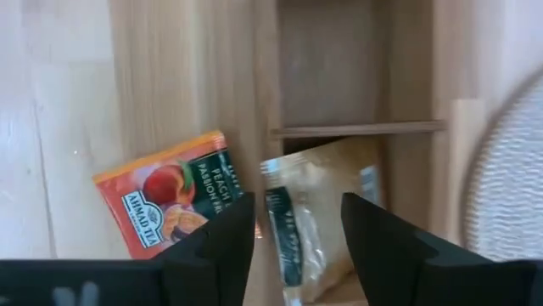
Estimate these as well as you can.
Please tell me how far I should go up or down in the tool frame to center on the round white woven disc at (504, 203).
Move the gripper 28 millimeters down.
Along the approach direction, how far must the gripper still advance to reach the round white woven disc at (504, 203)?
45 millimeters along the approach axis.
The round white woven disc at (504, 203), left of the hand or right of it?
That's right.
